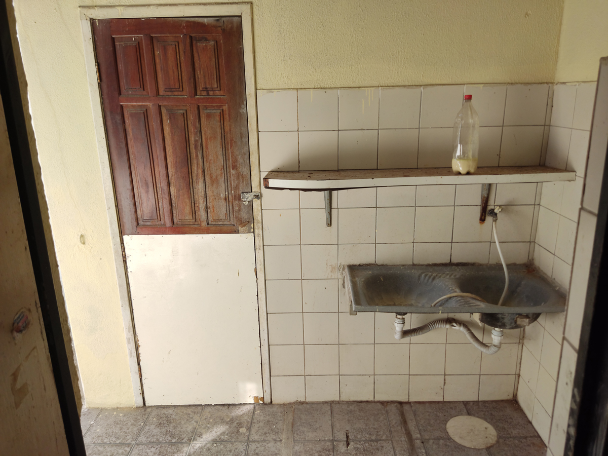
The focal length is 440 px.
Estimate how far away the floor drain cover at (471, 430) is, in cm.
233.7
